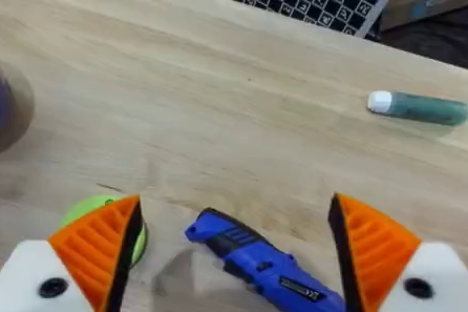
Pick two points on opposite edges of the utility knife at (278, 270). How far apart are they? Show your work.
Real size: about 5.1 cm
Edge pixels: (260, 295), (291, 254)
Size in the image = sqrt((291 - 260)^2 + (295 - 254)^2) = 51 px
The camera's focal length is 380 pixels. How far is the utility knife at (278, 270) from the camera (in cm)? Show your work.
Distance = focal length * real size / size in the image = 380 * 5.1 / 51 = 38.0 cm
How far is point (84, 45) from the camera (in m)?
0.500
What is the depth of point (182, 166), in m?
0.463
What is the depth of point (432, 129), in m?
0.526
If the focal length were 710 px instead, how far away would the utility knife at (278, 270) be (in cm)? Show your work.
Distance = focal length * real size / size in the image = 710 * 5.1 / 51 = 71.0 cm
